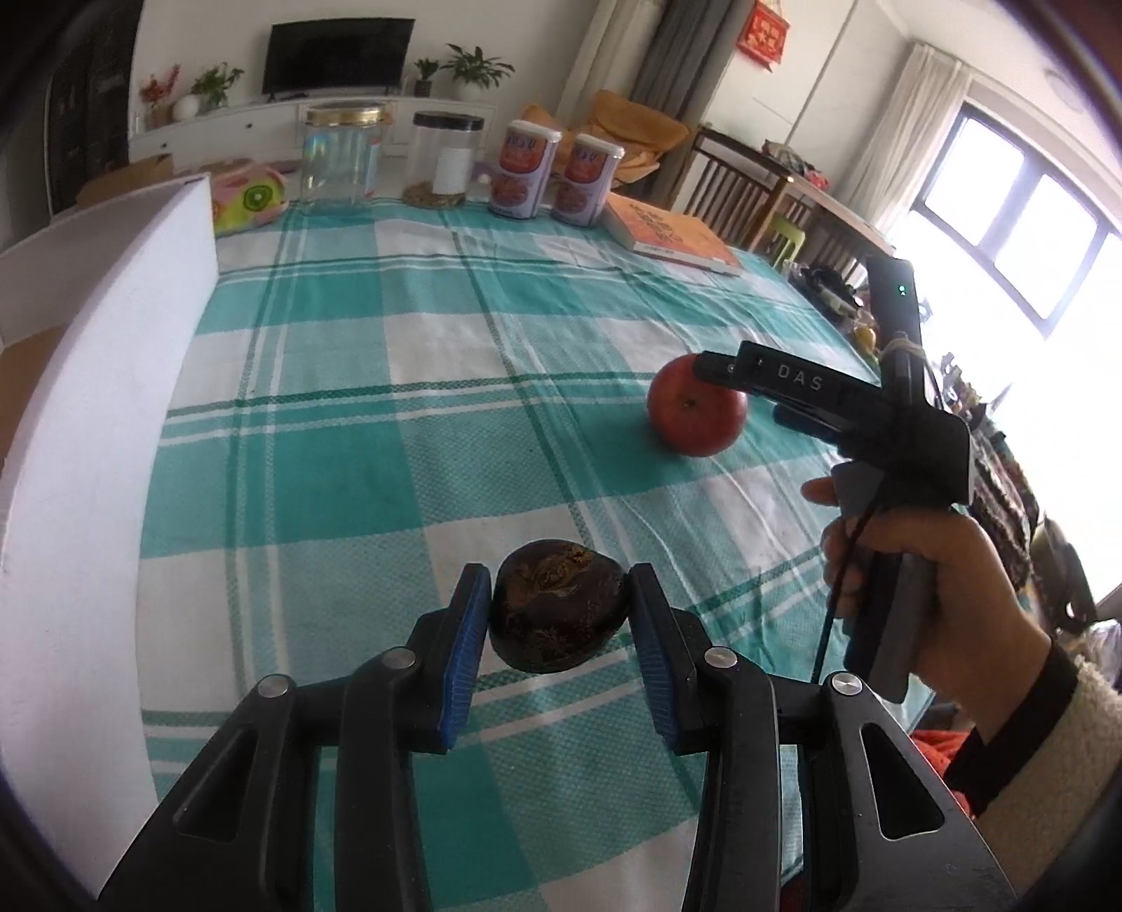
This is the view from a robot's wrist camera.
the book at x=644, y=229 camera distance - 49.6 centimetres.
the red apple at x=699, y=419 camera distance - 25.2 centimetres.
the dark brown wrinkled fruit at x=559, y=602 camera distance - 10.2 centimetres.
3D dist the book at x=644, y=229 to the dark brown wrinkled fruit at x=559, y=602 - 53.2 centimetres.
